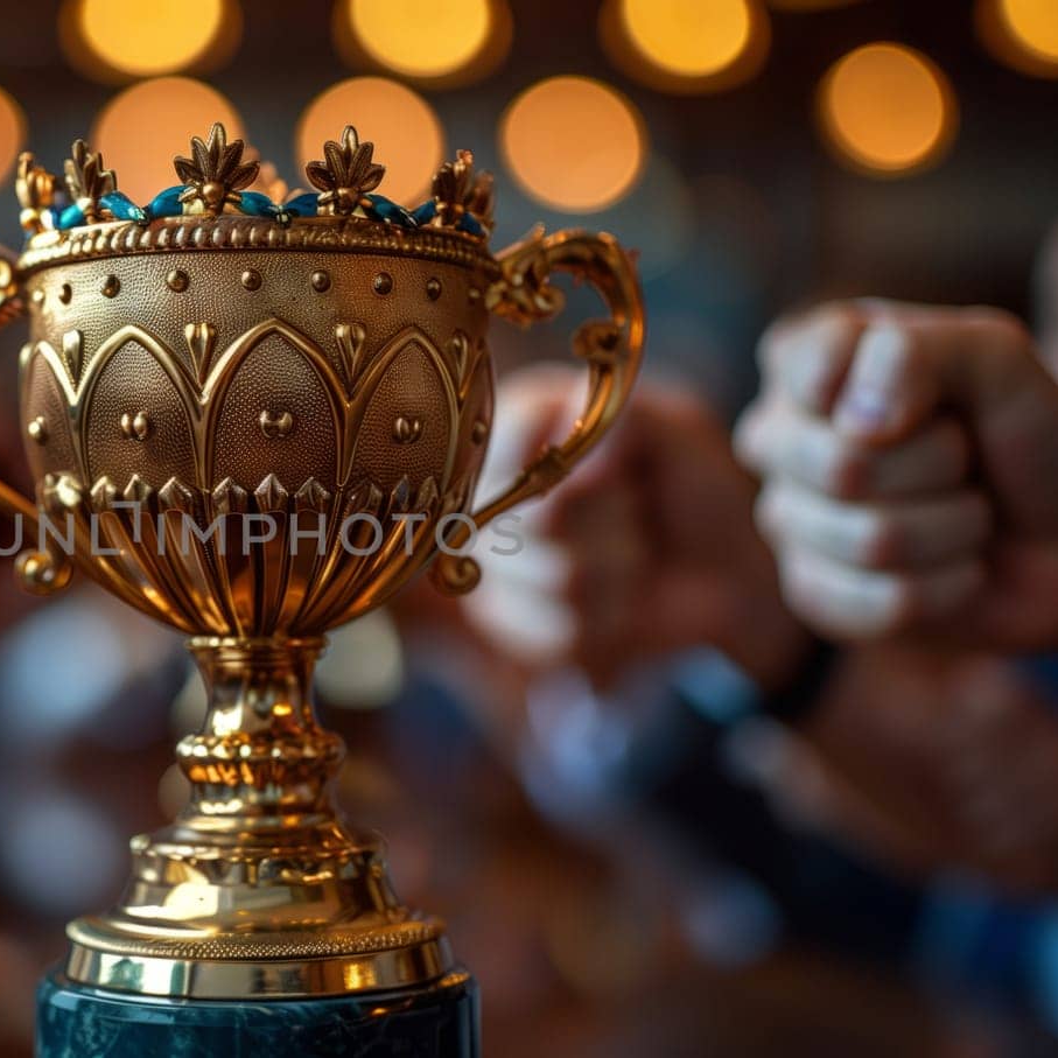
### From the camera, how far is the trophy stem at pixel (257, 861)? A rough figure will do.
Approx. 64 centimetres.

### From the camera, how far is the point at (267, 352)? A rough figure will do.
Approx. 63 centimetres.

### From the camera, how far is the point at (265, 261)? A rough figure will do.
Approx. 63 centimetres.

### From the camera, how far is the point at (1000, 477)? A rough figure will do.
Approx. 82 centimetres.

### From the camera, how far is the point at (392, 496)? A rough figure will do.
Approx. 64 centimetres.

